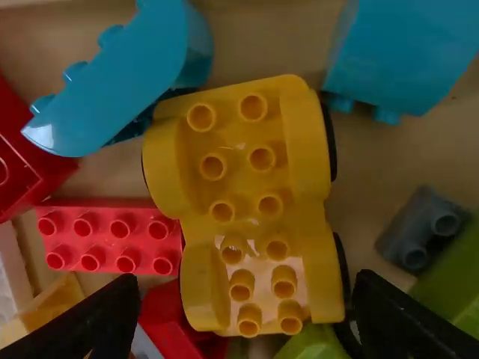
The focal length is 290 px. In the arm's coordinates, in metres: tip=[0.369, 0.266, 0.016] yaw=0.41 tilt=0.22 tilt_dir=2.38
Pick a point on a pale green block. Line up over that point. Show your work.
Pale green block: pixel (316, 342)
Going straight down, the gripper lands at: (250, 263)
Error right in the picture ≈ 0.026 m
Error up in the picture ≈ -0.026 m
Picture right, in the arm's axes = (cos(yaw), sin(yaw)) = (cos(0.41), sin(0.41)) = (0.917, 0.399)
Picture up, in the arm's axes = (-sin(yaw), cos(yaw)) = (-0.399, 0.917)
Move = error right × picture right + error up × picture up = 0.026 × (0.917, 0.399) + (-0.026) × (-0.399, 0.917) = (0.034, -0.013) m
Target = tip + move = (0.369, 0.266) + (0.034, -0.013) = (0.403, 0.253) m
Length of the move = √(0.034² + (-0.013)²) = 0.036 m
Lined up before moving (within 0.02 m)? 0.036 ≥ 0.02, so no
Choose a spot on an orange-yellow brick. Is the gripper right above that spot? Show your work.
Orange-yellow brick: pixel (236, 157)
Going straight down, the gripper lands at: (250, 263)
Error right in the picture ≈ -0.004 m
Error up in the picture ≈ 0.041 m
Picture right, in the arm's axes = (cos(yaw), sin(yaw)) = (cos(0.41), sin(0.41)) = (0.917, 0.399)
Picture up, in the arm's axes = (-sin(yaw), cos(yaw)) = (-0.399, 0.917)
Move = error right × picture right + error up × picture up = -0.004 × (0.917, 0.399) + 0.041 × (-0.399, 0.917) = (-0.020, 0.036) m
Target = tip + move = (0.369, 0.266) + (-0.020, 0.036) = (0.349, 0.302) m
Length of the move = √((-0.020)² + 0.036²) = 0.041 m
Lined up (within 0.02 m)? 0.041 ≥ 0.02, so no
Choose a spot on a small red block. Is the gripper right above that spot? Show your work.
Small red block: pixel (102, 235)
Going straight down, the gripper lands at: (250, 263)
Error right in the picture ≈ -0.065 m
Error up in the picture ≈ 0.004 m
Picture right, in the arm's axes = (cos(yaw), sin(yaw)) = (cos(0.41), sin(0.41)) = (0.917, 0.399)
Picture up, in the arm's axes = (-sin(yaw), cos(yaw)) = (-0.399, 0.917)
Move = error right × picture right + error up × picture up = -0.065 × (0.917, 0.399) + 0.004 × (-0.399, 0.917) = (-0.061, -0.022) m
Target = tip + move = (0.369, 0.266) + (-0.061, -0.022) = (0.308, 0.244) m
Length of the move = √((-0.061)² + (-0.022)²) = 0.065 m
Lined up (within 0.02 m)? 0.065 ≥ 0.02, so no
